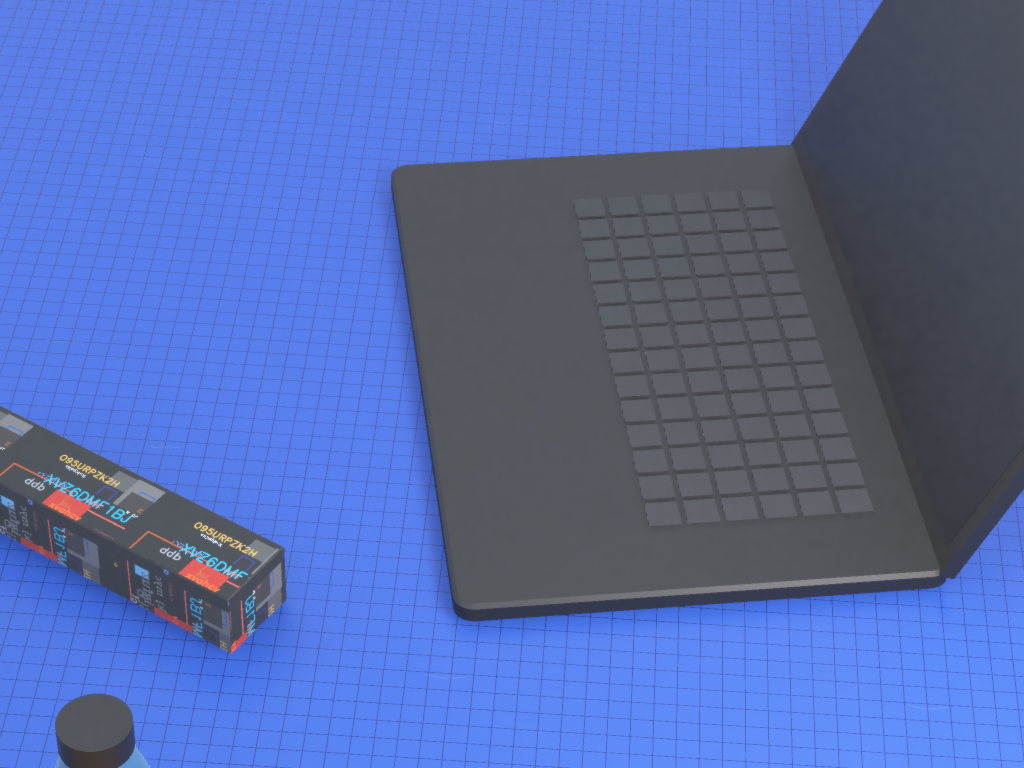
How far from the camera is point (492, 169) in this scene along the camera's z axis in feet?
4.832

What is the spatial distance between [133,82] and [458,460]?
39.4 cm

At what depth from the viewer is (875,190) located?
1.393 metres

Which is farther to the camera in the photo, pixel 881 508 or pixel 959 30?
pixel 959 30

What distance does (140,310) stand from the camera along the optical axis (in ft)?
4.558

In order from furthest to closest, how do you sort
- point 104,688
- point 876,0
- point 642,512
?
point 876,0
point 642,512
point 104,688

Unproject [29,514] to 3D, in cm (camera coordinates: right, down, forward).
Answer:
(-22.9, 6.2, 123.4)

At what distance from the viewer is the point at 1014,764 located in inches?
45.82

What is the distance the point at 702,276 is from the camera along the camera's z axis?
140.4cm

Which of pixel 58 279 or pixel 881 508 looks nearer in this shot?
pixel 881 508

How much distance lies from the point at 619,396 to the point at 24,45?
1.576ft

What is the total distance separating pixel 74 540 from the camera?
48.18 inches

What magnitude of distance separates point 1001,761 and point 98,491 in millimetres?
437

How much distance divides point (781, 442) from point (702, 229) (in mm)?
176

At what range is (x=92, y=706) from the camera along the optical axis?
1.010m

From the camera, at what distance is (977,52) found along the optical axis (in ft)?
4.370

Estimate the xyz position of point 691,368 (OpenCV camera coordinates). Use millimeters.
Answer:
(93, -8, 1345)
